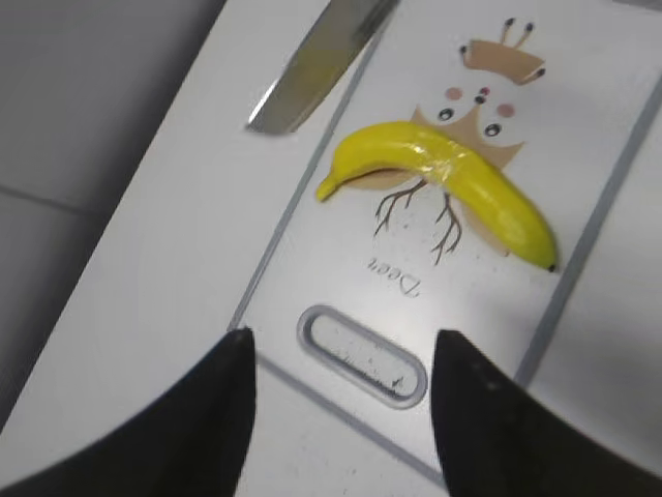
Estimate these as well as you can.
The straight-line distance between the gripper tips and the plastic banana at column 405, row 145 is 0.27 meters.
Measured along the approach axis, the fingertips are short of the knife at column 348, row 23 by 0.38 meters.
To line the gripper up with the knife at column 348, row 23, it should move 0.01 meters to the right and 0.09 meters up.
